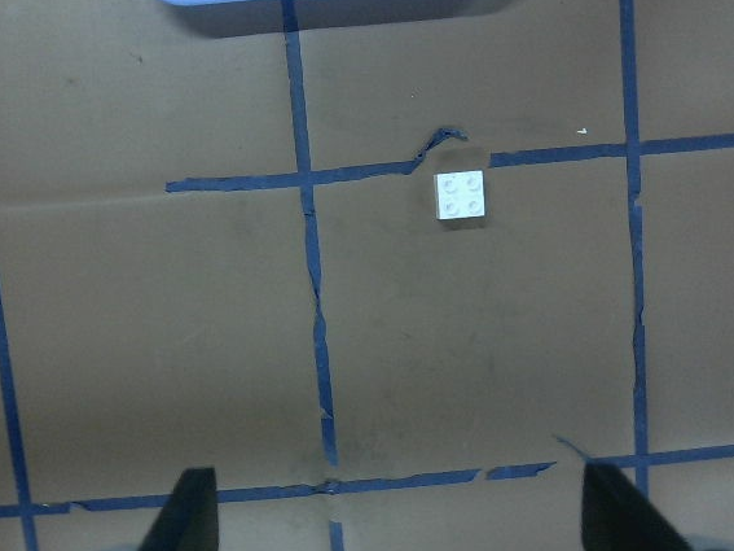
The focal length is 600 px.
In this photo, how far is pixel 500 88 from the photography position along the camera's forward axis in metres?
0.43

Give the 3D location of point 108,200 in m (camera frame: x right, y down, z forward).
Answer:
(-0.189, -0.055, 0.434)

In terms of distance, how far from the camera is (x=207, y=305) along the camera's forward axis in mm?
445

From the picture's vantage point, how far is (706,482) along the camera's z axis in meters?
0.47

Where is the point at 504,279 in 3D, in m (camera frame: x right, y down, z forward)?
(0.101, 0.003, 0.447)

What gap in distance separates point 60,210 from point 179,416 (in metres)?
0.18

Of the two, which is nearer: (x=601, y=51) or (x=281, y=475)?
(x=601, y=51)

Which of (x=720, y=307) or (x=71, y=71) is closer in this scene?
(x=71, y=71)

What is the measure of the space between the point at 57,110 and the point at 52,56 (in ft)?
0.12

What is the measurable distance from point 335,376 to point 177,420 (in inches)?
4.92

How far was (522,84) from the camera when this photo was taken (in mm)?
428

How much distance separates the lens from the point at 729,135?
1.431 ft

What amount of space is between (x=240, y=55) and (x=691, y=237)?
13.88 inches

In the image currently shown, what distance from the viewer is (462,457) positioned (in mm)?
464

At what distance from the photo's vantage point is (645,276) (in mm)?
448

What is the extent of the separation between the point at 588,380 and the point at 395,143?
22.8cm

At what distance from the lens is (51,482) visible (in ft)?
1.51

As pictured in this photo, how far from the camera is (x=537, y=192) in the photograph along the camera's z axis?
43.9 cm

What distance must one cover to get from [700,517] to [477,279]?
25.8 centimetres

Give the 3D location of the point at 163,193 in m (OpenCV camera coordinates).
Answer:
(-0.148, -0.059, 0.434)

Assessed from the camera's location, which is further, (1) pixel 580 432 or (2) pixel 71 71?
(1) pixel 580 432
